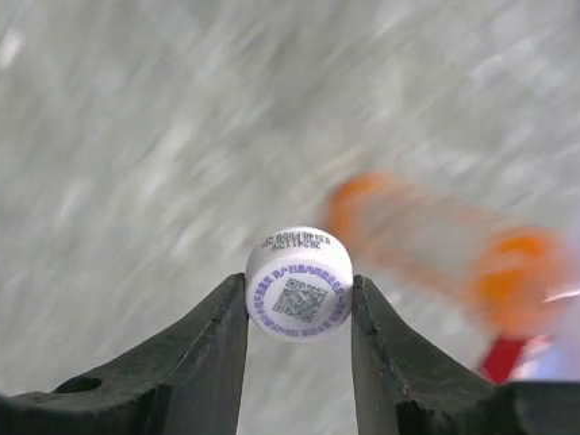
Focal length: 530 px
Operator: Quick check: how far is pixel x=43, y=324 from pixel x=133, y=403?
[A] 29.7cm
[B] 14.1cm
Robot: A
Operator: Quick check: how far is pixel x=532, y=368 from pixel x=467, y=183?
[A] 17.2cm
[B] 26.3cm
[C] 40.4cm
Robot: B
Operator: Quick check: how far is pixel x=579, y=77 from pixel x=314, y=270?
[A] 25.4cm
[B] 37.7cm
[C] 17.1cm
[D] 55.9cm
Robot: D
